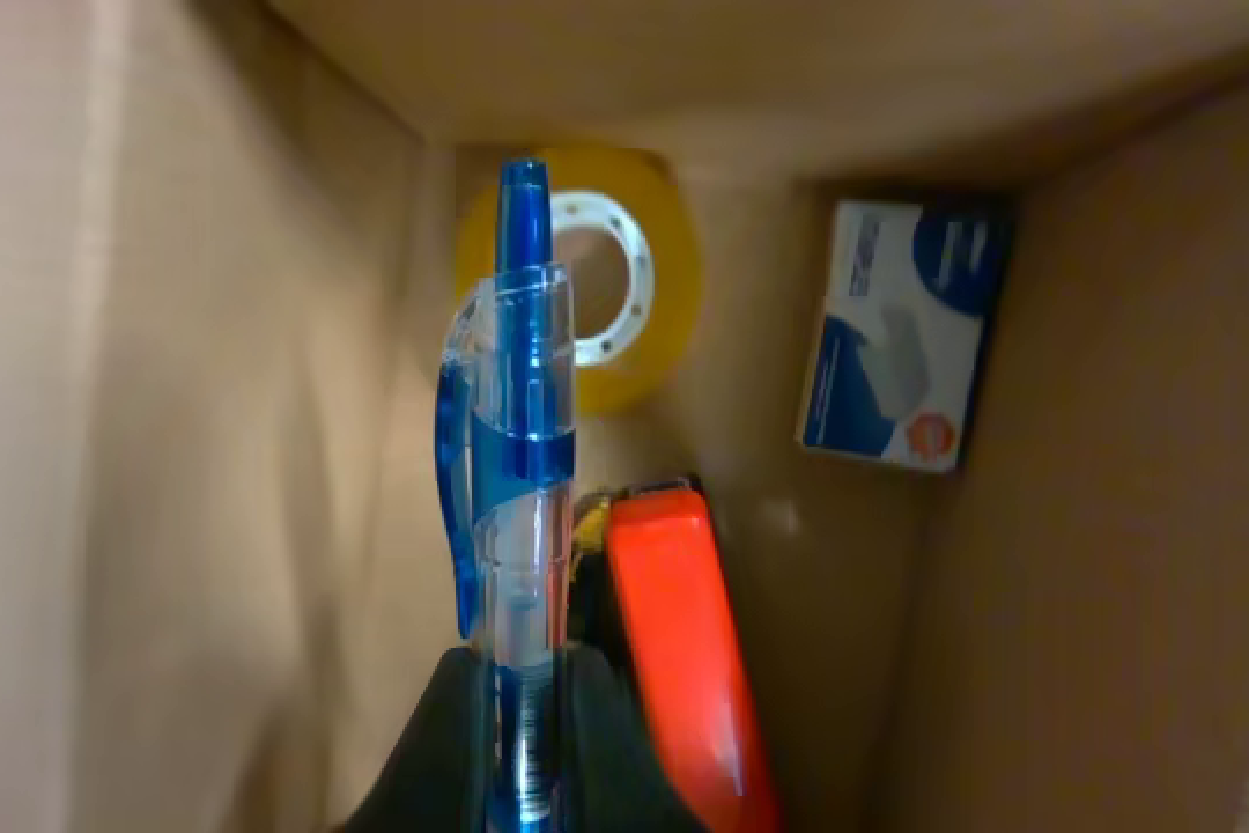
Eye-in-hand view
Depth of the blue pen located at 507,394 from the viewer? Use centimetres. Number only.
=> 7.9
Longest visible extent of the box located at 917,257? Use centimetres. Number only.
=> 5.1
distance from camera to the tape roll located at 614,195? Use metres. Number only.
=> 0.159
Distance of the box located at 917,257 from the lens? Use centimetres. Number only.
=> 14.7
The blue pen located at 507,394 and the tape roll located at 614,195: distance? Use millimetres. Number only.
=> 93
